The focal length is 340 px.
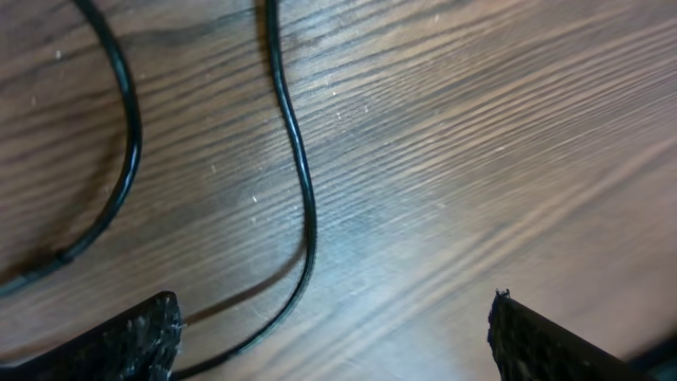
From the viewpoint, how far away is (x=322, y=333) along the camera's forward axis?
0.655 feet

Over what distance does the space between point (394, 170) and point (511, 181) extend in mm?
73

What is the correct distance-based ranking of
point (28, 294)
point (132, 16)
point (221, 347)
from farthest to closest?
1. point (221, 347)
2. point (28, 294)
3. point (132, 16)

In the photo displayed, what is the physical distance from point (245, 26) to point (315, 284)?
12.7 cm

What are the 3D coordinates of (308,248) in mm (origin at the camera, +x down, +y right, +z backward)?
(29, -16, -175)

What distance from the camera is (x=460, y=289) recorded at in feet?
0.71

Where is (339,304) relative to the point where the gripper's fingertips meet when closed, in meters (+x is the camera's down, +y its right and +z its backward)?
(0.030, 0.001, -0.099)

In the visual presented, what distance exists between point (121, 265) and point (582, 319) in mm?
312

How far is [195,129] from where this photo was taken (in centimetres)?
13.9

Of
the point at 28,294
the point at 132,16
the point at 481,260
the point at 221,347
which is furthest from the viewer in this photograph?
the point at 481,260

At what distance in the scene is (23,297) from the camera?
0.15 metres

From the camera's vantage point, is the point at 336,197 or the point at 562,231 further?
the point at 562,231

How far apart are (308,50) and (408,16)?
0.148 ft

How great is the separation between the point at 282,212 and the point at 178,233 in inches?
1.87

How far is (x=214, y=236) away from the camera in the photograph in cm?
15.9

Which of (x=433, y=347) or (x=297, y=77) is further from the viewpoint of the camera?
(x=433, y=347)

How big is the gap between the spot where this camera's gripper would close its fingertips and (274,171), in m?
0.08

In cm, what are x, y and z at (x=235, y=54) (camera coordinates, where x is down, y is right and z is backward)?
(-5.3, -4.1, -13.3)

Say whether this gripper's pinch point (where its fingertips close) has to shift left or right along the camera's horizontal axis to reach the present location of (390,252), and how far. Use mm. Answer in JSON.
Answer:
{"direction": "right", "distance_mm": 29}

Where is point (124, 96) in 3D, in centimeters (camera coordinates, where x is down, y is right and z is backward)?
(-3.5, -8.1, -12.9)

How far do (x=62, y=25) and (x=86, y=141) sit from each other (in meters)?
0.04

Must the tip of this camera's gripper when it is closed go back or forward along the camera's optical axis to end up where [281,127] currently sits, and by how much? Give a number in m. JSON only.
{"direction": "forward", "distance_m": 0.053}

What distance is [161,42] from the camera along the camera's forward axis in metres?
0.12

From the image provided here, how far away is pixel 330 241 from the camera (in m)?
0.18

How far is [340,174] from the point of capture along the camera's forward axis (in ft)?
0.54

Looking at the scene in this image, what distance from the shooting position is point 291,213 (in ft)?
0.54
